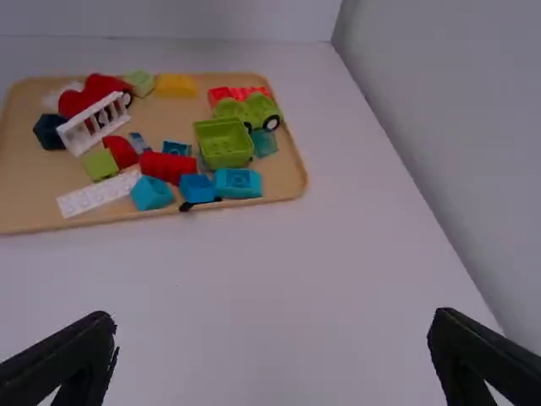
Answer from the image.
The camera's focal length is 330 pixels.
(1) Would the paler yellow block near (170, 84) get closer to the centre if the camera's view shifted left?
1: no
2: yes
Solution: 2
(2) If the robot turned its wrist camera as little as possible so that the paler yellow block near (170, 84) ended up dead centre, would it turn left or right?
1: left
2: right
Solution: 1
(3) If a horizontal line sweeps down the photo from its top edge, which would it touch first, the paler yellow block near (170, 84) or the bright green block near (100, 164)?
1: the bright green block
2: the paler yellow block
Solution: 2
